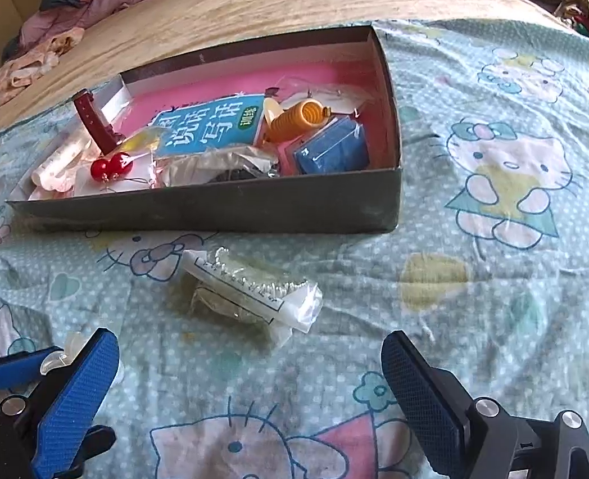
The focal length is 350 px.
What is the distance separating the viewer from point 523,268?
143 millimetres

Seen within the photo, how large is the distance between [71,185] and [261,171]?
0.187 metres

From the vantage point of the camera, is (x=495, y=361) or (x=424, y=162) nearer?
(x=495, y=361)

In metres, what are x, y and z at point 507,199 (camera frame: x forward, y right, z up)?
(0.168, 0.121, 0.022)

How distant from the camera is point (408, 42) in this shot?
31.2 cm

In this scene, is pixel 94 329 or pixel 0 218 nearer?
pixel 94 329

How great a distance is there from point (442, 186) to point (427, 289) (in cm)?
6.5

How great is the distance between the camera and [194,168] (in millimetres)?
188

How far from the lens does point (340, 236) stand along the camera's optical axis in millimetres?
181

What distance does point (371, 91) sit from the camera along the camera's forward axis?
0.262 meters

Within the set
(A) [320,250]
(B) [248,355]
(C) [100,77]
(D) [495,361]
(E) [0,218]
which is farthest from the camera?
(C) [100,77]

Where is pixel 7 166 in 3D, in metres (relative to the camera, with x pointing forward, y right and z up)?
(0.345, -0.389, 0.103)

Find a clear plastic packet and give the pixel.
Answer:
(253, 294)

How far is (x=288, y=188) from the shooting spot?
0.528ft

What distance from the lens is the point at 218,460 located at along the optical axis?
0.126 metres

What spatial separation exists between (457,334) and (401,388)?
2.07 inches

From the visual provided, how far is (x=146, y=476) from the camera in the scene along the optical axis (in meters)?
0.122

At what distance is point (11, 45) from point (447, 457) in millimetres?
1729
